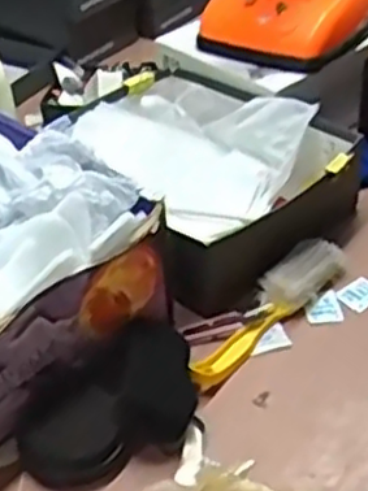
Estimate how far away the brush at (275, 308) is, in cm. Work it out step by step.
Opposite edges: (191, 376), (336, 245)
Actual size across the line of sight ~ 19.4 cm
Size in the image = sqrt((336 - 191)**2 + (376 - 245)**2) = 195 px
Focal length ~ 890 px
Distance from the camera = focal length * actual size / size in the image = 890 * 19.4 / 195 = 88.5 cm
